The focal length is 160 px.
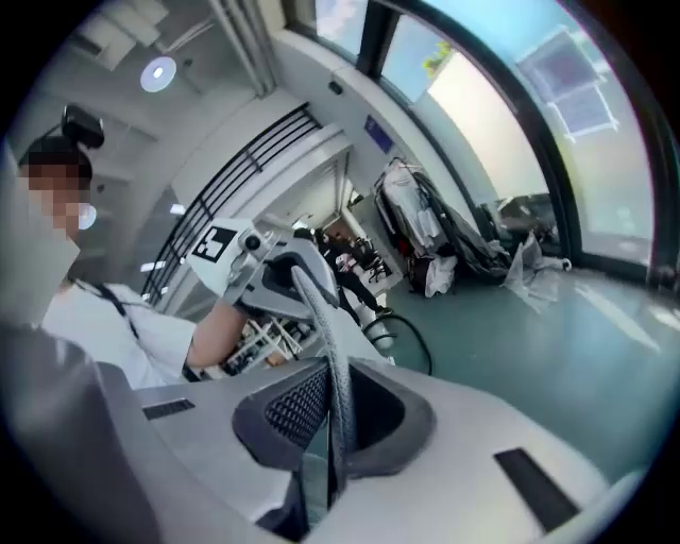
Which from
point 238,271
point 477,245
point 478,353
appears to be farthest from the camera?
point 477,245

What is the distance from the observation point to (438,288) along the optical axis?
1674 mm

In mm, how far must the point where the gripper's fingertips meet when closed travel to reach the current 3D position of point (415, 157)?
1912

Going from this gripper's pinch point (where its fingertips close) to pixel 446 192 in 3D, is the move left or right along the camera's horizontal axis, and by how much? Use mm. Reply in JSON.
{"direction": "right", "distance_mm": 1117}

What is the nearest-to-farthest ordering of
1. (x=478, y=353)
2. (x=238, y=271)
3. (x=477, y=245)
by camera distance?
(x=238, y=271)
(x=478, y=353)
(x=477, y=245)

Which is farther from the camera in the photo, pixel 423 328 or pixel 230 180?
pixel 230 180

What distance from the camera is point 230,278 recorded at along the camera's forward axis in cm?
16.8

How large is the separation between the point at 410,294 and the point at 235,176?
3.691m

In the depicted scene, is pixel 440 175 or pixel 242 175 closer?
pixel 440 175

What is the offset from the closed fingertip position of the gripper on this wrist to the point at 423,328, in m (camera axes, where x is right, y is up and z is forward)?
(0.868, -0.497, 1.400)

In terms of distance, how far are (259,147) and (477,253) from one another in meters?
3.682

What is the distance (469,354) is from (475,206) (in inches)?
60.70

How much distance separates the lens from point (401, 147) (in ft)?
4.522

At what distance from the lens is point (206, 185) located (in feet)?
7.788

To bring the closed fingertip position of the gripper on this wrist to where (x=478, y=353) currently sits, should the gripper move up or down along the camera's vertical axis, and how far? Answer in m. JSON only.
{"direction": "down", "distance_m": 0.501}

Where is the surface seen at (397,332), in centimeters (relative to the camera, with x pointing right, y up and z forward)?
(66.7, -65.3, 174.1)

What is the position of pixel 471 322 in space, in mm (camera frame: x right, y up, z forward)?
(1119, -399, 1116)

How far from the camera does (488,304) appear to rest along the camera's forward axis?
3.619 ft

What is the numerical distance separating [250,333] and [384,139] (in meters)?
4.344

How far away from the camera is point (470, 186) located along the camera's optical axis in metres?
1.297

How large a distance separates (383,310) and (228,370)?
4241mm

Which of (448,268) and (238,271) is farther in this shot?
(448,268)

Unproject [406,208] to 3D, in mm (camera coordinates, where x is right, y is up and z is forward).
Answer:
(680, 692, 1509)

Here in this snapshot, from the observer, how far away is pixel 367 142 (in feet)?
5.925

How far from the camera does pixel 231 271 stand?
16.7cm

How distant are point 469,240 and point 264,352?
405.2cm

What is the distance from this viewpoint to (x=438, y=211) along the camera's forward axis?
4.275 feet
